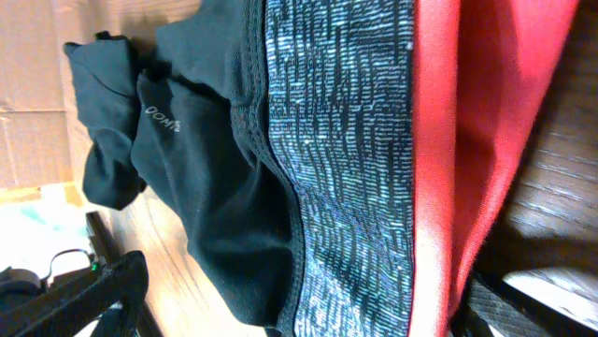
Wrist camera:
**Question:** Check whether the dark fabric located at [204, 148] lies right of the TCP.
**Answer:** No

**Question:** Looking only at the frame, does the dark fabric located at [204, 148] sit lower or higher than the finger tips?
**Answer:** Higher

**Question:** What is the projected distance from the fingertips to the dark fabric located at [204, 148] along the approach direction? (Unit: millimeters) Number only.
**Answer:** 67

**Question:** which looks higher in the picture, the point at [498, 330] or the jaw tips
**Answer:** The jaw tips

